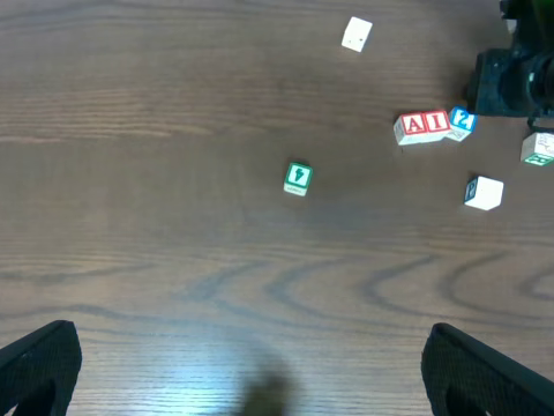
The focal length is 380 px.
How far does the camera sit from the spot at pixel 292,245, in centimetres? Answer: 48.3 cm.
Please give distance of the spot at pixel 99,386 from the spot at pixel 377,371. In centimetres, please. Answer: 33.1 cm.
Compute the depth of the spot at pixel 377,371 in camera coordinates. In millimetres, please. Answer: 447 mm.
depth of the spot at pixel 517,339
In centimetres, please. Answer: 46.1 cm.
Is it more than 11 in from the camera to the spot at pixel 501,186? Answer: Yes.
